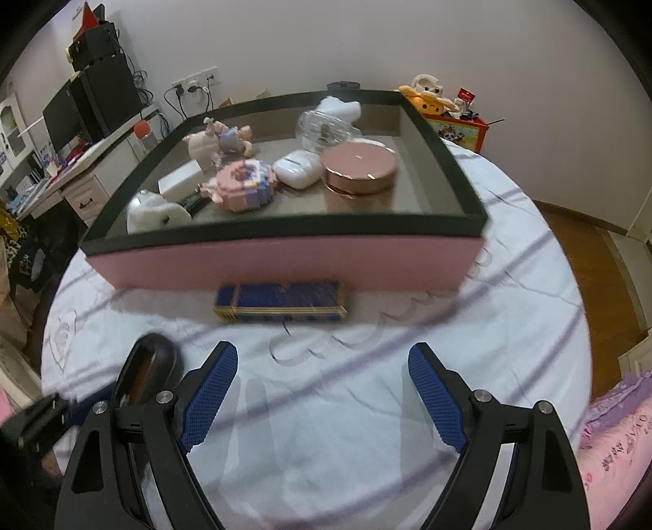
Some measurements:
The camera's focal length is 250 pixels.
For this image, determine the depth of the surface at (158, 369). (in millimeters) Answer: 114 millimeters
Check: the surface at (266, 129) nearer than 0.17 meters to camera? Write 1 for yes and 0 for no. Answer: 0
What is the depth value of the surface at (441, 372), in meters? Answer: 0.084 meters
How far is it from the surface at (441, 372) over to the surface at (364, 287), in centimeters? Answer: 7.1 centimeters
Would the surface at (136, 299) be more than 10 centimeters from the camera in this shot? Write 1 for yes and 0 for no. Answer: 1
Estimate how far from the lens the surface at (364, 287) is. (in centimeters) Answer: 14.3 centimeters
